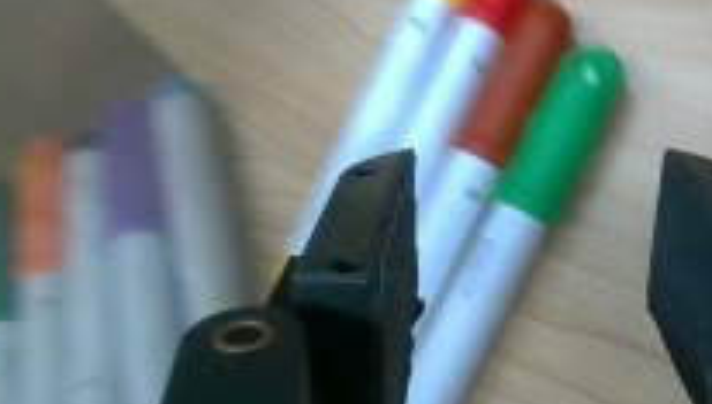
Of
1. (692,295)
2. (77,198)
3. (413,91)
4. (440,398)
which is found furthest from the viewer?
(77,198)

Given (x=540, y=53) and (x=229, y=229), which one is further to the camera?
(x=229, y=229)

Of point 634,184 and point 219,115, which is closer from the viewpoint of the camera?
point 634,184

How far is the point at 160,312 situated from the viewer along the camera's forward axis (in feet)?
0.68

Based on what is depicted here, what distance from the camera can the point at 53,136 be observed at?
0.24 meters

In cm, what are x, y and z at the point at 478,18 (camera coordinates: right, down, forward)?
(3.3, -4.9, 19.7)

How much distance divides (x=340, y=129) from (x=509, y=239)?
0.229ft

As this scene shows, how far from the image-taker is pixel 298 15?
0.799 feet

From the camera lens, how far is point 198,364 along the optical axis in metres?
0.07

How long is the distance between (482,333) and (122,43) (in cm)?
14.7

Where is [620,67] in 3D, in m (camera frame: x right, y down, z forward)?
(0.066, -0.034, 0.179)

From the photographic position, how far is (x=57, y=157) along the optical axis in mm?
241

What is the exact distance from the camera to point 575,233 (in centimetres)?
18.2

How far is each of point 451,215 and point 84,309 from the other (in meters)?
0.10

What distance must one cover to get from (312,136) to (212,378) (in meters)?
0.16

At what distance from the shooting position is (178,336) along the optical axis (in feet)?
0.67

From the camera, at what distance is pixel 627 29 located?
192mm

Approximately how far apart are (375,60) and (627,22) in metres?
0.07

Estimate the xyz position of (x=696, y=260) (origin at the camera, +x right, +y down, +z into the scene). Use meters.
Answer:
(0.041, 0.007, 0.086)

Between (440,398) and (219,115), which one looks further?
(219,115)

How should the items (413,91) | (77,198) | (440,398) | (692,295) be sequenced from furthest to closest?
1. (77,198)
2. (413,91)
3. (440,398)
4. (692,295)

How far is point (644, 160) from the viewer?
0.18 m
